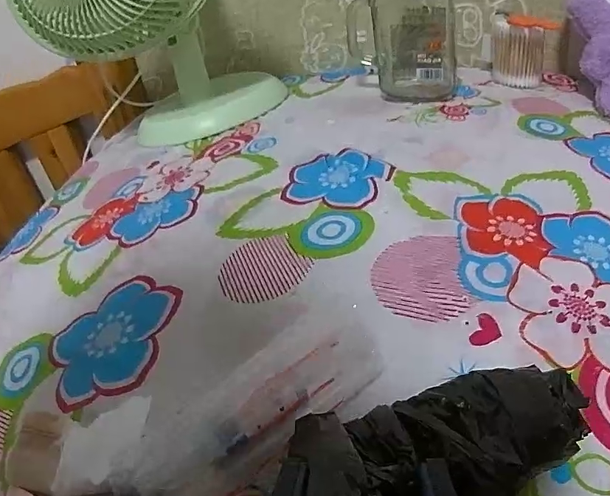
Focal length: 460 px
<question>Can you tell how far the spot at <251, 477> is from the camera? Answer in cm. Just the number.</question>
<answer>14.4</answer>
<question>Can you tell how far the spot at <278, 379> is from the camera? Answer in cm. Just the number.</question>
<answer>18.0</answer>
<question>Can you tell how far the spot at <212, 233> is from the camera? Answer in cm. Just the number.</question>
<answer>28.9</answer>
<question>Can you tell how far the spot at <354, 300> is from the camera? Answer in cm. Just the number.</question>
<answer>21.3</answer>
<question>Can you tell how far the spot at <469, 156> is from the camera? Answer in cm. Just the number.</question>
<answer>30.9</answer>
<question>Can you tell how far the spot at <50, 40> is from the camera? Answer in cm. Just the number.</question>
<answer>36.1</answer>
